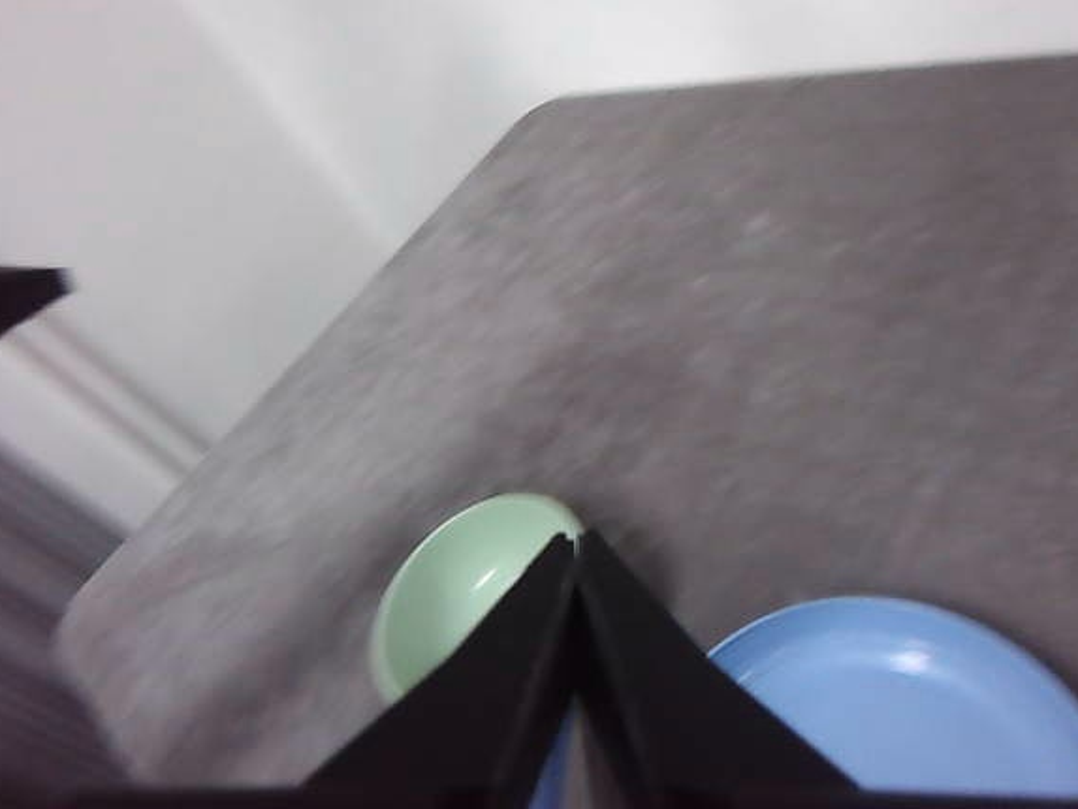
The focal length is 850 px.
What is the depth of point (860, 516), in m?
0.463
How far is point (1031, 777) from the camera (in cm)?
34.3
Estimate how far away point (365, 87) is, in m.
1.152
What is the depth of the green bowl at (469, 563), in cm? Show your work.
Physical size ≈ 13.7 cm
Edge pixels: (371, 657), (544, 497)
Size in pixels = √((544 - 371)² + (657 - 497)²) = 236 px
Distance from the camera = focal length · physical size / size in pixels = 850 · 13.7 / 236 = 49.3 cm
